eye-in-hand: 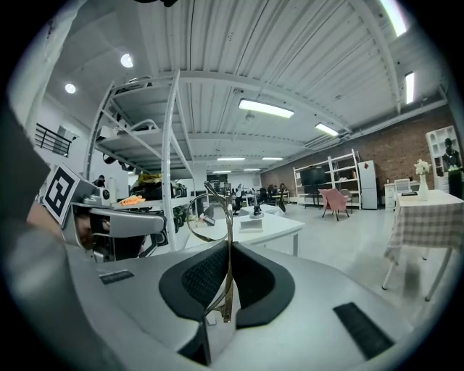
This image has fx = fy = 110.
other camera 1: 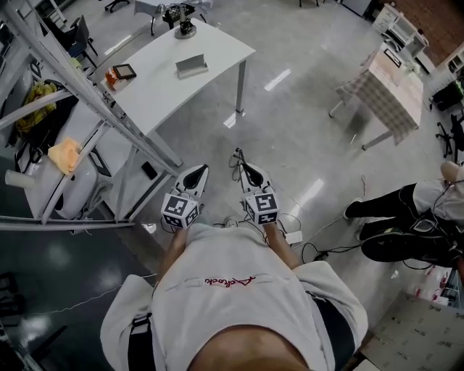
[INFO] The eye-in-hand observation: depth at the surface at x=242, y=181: 5.46 m
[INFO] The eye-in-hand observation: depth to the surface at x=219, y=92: 1.71 m
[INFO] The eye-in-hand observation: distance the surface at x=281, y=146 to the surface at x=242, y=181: 2.48 m
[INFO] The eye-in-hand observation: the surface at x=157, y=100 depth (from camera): 0.69 m
